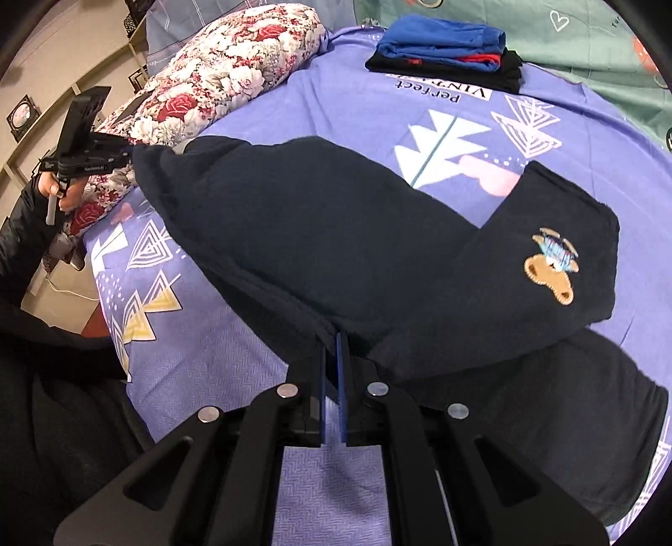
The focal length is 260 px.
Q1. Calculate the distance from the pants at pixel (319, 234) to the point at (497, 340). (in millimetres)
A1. Approx. 131 mm

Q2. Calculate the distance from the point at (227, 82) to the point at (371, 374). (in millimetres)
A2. Approx. 553 mm

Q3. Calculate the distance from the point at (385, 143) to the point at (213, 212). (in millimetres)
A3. Approx. 203 mm

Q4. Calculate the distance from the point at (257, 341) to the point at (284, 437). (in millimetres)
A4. Approx. 110 mm

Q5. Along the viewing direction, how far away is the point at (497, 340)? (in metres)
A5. Approx. 0.115 m

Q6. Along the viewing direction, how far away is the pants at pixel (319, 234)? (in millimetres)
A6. Approx. 177 mm

